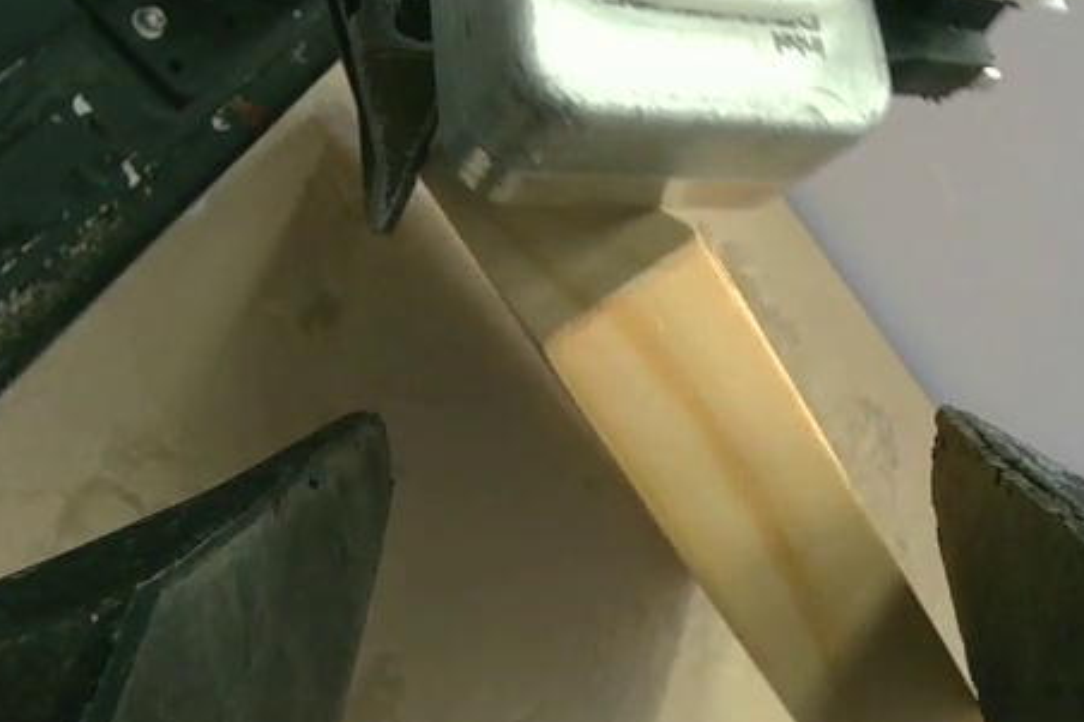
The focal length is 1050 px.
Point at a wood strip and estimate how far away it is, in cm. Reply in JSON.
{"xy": [615, 286], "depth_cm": 10.6}
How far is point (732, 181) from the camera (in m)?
0.11
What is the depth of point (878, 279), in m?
0.91
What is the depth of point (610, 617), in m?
0.54
